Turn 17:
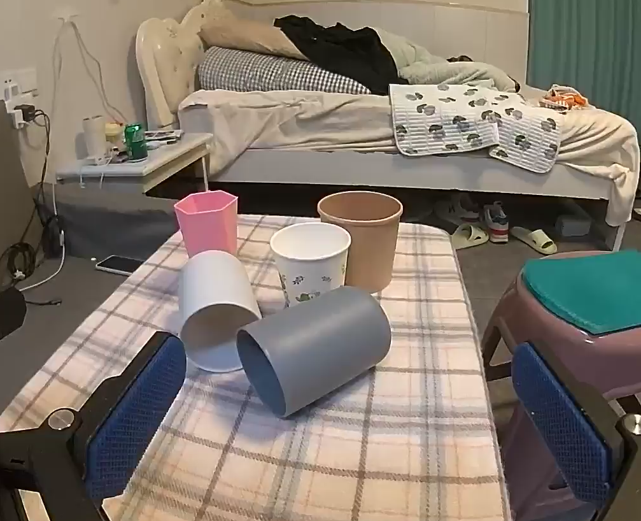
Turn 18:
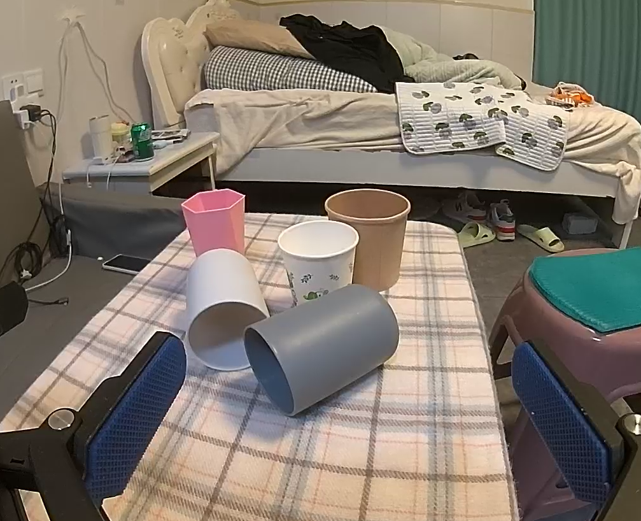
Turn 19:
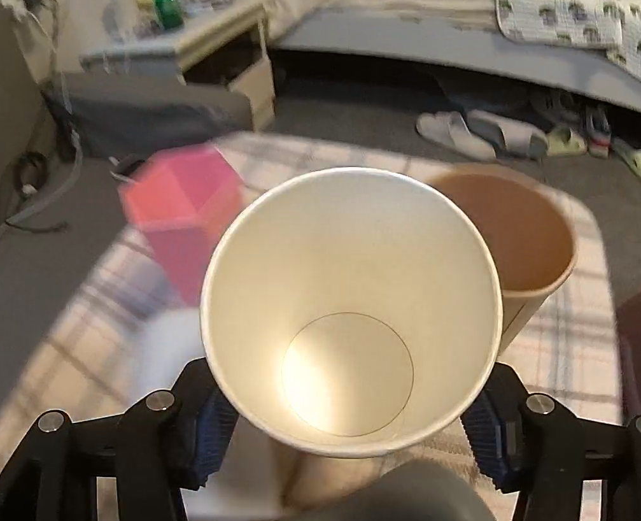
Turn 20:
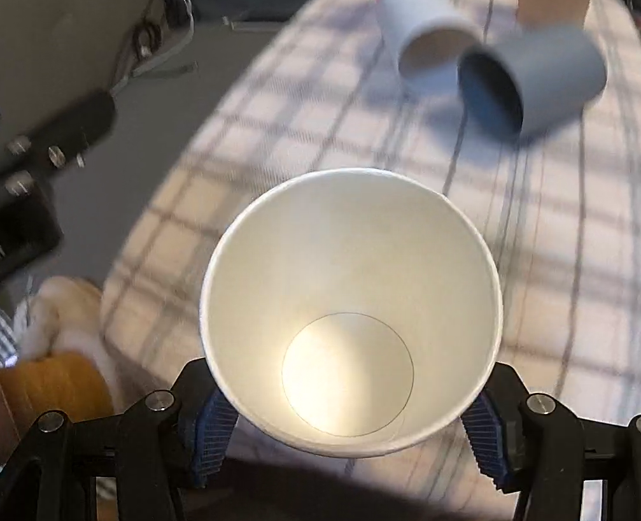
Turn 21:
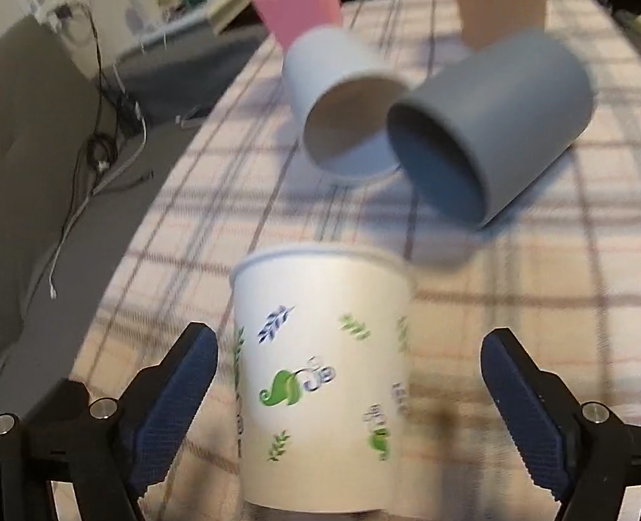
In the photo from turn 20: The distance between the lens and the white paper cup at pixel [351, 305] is fourteen centimetres.
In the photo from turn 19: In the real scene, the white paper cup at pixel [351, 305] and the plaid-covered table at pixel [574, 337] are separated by eighteen centimetres, point to point.
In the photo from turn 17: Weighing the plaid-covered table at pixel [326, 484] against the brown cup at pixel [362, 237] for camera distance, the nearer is the plaid-covered table.
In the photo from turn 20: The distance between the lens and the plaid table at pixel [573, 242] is twenty centimetres.
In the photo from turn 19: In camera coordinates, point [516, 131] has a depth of one hundred seven centimetres.
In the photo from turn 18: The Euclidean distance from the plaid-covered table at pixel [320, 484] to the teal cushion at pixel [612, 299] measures forty-five centimetres.
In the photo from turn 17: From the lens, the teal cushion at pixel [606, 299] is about forty-three centimetres away.
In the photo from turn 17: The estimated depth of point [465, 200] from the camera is one hundred sixty-eight centimetres.
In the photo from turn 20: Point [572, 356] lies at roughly eighteen centimetres from the camera.
